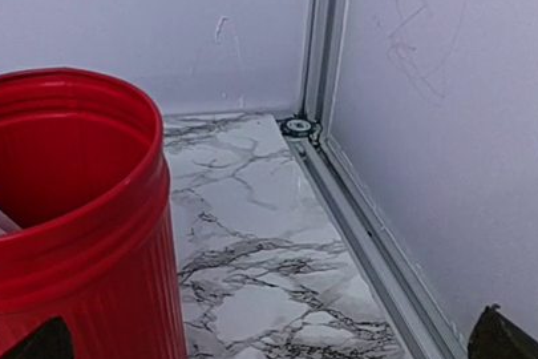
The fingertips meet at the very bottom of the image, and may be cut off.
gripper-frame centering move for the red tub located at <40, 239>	5.3 centimetres to the left; 2.2 centimetres up
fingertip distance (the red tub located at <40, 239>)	5.8 centimetres
